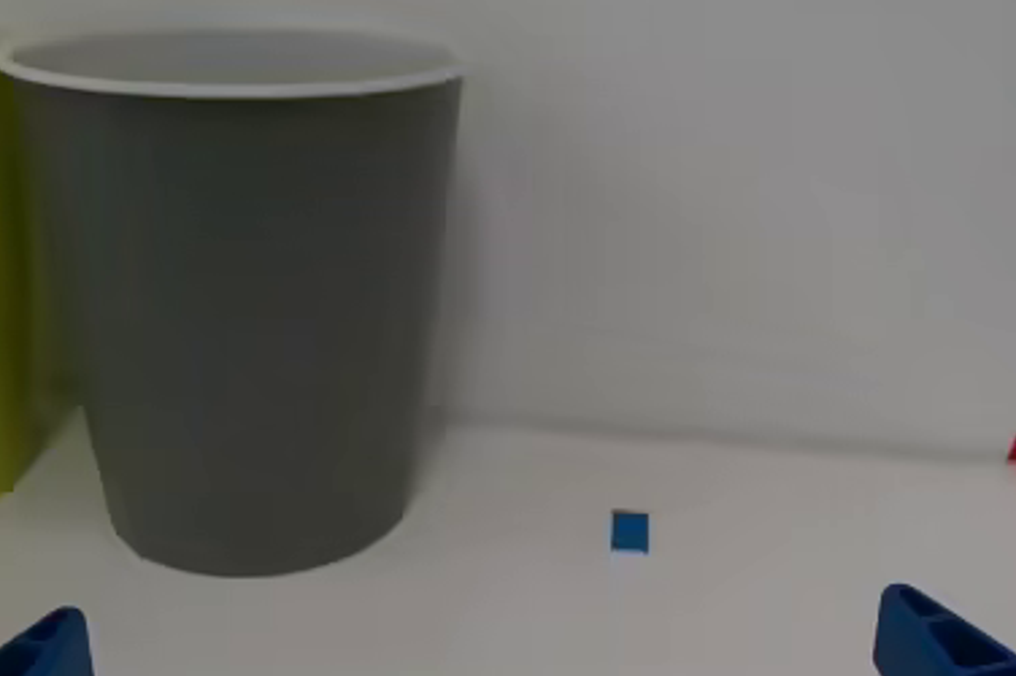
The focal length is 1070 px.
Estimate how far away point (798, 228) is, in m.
0.591
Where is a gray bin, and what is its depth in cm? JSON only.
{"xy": [247, 293], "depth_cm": 43.0}
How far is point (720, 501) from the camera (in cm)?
58.3
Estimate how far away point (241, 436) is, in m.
0.463
